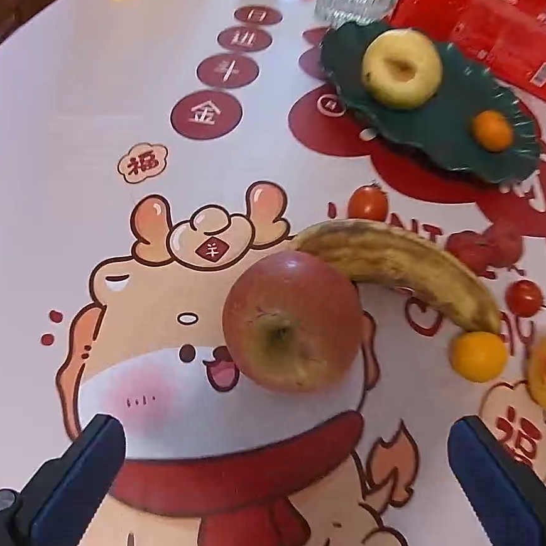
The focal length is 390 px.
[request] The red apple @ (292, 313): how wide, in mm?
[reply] about 62 mm
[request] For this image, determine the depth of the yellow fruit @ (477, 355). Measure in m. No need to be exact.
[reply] about 0.20 m
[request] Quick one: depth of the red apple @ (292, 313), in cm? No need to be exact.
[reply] about 16 cm
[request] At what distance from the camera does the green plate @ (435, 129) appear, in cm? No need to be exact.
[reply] about 30 cm
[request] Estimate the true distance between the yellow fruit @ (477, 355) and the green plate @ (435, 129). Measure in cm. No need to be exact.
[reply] about 21 cm
